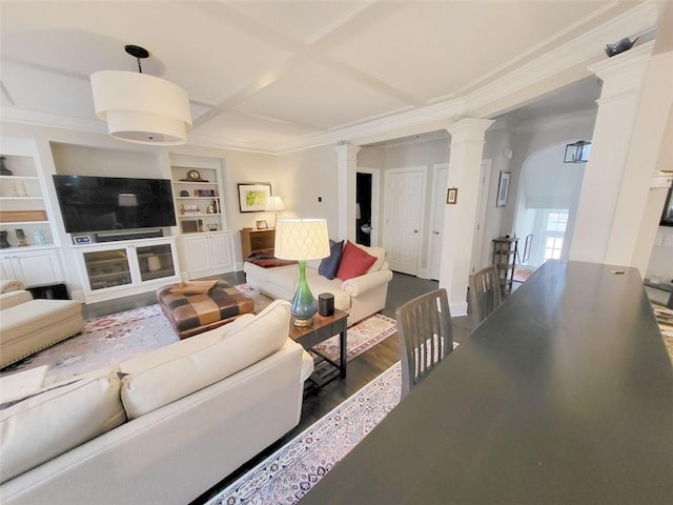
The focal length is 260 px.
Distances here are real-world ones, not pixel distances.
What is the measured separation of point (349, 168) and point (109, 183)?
139 inches

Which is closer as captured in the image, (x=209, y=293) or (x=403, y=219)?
(x=209, y=293)

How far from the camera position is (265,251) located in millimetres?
4461

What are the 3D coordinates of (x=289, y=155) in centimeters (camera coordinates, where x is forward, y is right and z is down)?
(524, -95, -197)

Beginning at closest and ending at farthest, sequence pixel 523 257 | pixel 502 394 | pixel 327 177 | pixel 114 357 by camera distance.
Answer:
pixel 502 394 < pixel 114 357 < pixel 327 177 < pixel 523 257

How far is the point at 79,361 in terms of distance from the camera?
93.4 inches

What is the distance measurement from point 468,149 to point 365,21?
177 centimetres

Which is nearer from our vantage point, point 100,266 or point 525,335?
point 525,335

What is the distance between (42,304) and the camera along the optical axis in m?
2.58

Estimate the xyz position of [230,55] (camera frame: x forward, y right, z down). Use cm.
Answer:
(197, -81, -150)

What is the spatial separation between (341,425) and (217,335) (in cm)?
102

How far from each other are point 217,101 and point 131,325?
275 cm

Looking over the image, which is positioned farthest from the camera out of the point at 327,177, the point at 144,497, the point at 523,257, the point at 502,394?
the point at 523,257

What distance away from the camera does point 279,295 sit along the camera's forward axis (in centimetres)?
335

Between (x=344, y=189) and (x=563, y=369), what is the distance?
3721 mm

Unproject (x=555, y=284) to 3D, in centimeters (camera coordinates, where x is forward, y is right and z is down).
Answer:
(152, 129, 19)

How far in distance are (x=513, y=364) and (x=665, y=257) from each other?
2.59 meters

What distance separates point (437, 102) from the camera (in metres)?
2.90

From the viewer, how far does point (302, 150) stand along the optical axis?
16.2 feet

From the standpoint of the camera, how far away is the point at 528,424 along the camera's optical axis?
23.9 inches

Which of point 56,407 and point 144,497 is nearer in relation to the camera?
point 56,407

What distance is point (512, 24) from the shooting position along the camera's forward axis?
5.35 ft

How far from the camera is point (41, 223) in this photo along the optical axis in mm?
3520
